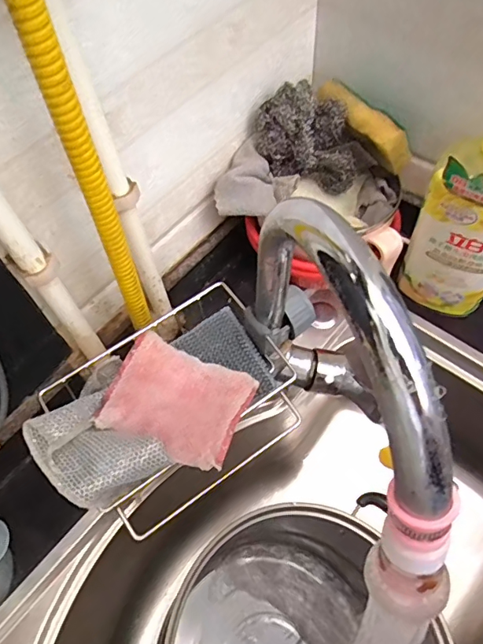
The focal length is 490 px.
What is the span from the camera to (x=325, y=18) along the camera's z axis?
0.515 metres

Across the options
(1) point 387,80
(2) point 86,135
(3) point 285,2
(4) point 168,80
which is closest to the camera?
(2) point 86,135

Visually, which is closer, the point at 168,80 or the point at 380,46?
the point at 168,80

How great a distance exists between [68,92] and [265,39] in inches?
11.18

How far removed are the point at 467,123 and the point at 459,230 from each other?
12.0 centimetres

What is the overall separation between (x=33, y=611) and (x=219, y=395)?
28.7 cm

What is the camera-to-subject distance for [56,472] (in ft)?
1.091

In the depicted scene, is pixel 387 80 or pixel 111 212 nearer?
pixel 111 212

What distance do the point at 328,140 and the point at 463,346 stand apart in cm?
26.9

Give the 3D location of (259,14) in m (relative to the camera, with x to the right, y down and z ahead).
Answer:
(0.016, -0.282, 0.448)

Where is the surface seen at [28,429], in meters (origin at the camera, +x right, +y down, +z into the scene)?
(-0.150, 0.076, 0.344)

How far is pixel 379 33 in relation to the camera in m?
0.486

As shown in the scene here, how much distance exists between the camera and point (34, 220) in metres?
0.381

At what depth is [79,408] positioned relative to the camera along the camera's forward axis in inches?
14.54

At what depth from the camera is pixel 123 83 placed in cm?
37.5

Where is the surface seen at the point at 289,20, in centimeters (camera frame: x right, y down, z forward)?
(4.7, -30.0, 48.7)

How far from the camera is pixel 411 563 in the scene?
8.62 inches

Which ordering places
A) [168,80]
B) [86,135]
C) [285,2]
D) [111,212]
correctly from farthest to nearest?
[285,2]
[168,80]
[111,212]
[86,135]

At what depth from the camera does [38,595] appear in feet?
1.518

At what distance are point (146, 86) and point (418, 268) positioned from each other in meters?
0.333

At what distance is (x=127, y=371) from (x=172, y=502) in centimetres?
18.5

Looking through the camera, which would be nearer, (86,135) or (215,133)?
(86,135)

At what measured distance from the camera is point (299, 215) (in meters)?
0.238
